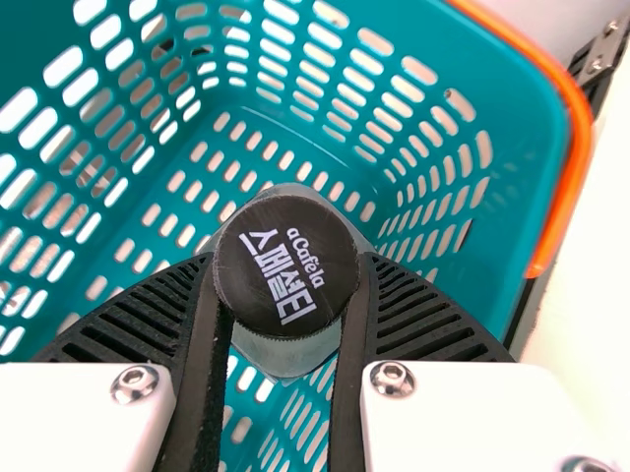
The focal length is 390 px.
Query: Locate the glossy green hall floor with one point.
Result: I don't see a glossy green hall floor.
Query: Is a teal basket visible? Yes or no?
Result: yes
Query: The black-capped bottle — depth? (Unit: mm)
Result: I'd say 100 mm.
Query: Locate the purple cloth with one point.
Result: I don't see the purple cloth anywhere in the frame.
